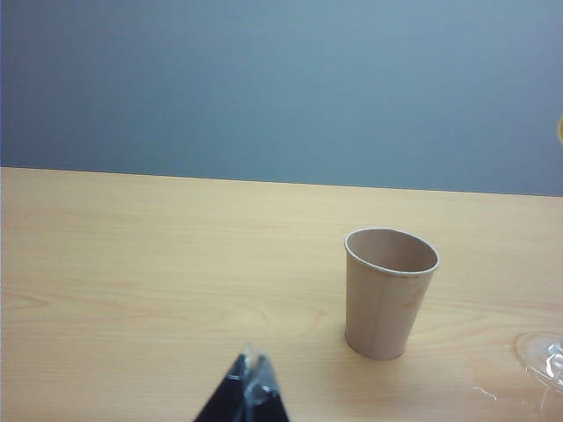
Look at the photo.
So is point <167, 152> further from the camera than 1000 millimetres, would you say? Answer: no
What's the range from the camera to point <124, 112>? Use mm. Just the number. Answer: 696
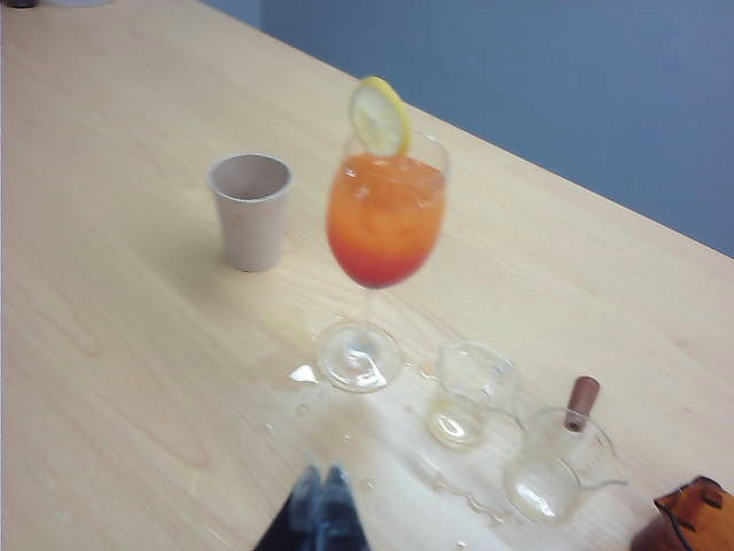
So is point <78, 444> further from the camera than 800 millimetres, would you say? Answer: no
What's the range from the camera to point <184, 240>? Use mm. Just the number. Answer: 531
